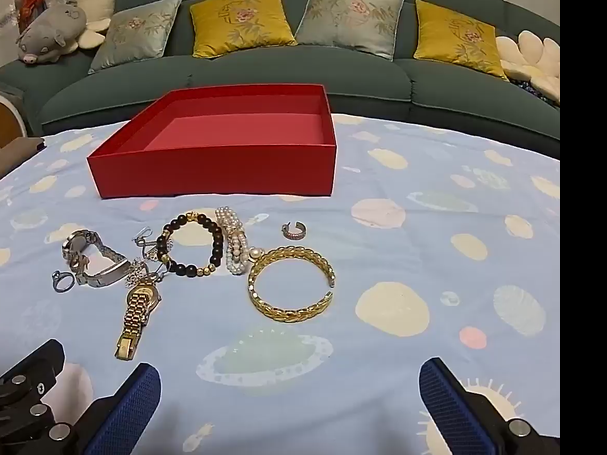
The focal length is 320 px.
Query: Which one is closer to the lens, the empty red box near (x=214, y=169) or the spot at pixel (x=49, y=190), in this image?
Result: The empty red box near (x=214, y=169) is nearer.
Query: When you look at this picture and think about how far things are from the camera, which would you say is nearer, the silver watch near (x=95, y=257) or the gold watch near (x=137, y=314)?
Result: Going with the gold watch.
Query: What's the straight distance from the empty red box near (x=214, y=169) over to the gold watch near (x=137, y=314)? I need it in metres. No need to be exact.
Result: approx 0.15 m
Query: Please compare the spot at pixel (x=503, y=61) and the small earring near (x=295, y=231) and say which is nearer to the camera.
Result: Looks like the small earring near (x=295, y=231).
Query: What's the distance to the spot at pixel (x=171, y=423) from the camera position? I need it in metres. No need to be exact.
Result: 0.13 m.
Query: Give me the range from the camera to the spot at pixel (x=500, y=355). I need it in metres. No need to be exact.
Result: The depth is 0.15 m.
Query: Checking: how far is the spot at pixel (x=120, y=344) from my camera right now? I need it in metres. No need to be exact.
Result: The spot at pixel (x=120, y=344) sits about 0.17 m away.
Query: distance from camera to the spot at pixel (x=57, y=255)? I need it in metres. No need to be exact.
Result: The camera is 0.24 m from the spot at pixel (x=57, y=255).
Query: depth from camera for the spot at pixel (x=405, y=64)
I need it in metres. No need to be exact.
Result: It's about 1.01 m away.
